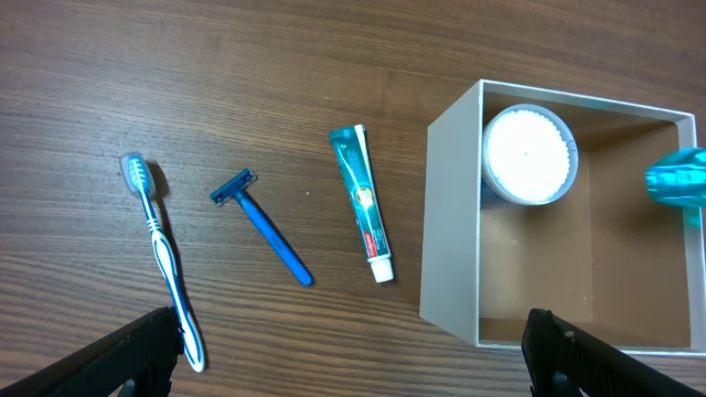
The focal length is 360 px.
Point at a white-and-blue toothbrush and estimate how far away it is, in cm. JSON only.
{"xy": [136, 171], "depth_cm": 28.4}
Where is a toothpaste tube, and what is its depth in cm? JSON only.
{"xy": [346, 138], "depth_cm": 33.1}
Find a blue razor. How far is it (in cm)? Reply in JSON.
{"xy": [232, 191], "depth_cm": 30.5}
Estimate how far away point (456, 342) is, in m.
0.330
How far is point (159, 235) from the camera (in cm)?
29.2
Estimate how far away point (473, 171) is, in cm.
25.1
